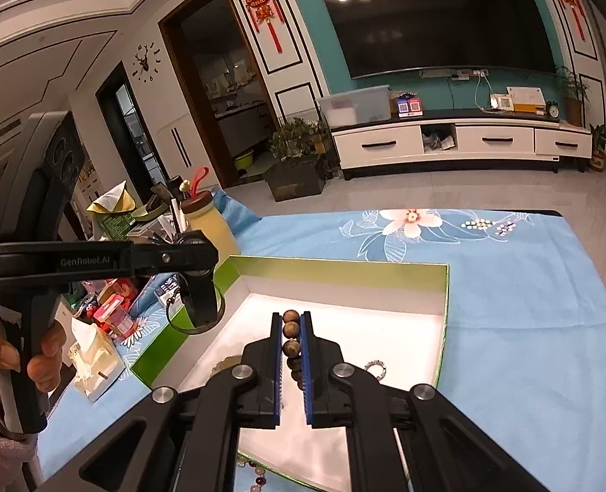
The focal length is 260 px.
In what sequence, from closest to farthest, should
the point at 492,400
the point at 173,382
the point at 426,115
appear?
the point at 492,400
the point at 173,382
the point at 426,115

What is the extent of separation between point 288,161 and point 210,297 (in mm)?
1844

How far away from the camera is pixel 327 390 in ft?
0.24

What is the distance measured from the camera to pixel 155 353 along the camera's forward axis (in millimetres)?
240

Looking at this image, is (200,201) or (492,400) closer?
(492,400)

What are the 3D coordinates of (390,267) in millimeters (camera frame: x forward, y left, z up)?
(242, -84, -20)

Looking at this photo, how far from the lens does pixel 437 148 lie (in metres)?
1.50

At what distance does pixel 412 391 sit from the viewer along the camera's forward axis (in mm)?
65

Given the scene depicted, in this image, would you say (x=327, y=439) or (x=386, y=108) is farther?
(x=386, y=108)

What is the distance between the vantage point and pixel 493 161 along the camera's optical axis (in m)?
1.35

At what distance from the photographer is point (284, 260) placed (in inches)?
11.88

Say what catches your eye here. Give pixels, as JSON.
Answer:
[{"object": "ring", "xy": [376, 368]}, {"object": "brown wooden bead bracelet", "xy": [291, 330]}]

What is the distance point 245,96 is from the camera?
353.9 cm

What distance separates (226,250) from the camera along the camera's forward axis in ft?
1.54

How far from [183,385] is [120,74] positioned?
384.0 centimetres

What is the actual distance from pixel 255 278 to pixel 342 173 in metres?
1.73

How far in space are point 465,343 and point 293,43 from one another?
2.13 m

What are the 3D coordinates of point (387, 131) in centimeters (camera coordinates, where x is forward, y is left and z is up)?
(150.9, -54.6, 73.3)
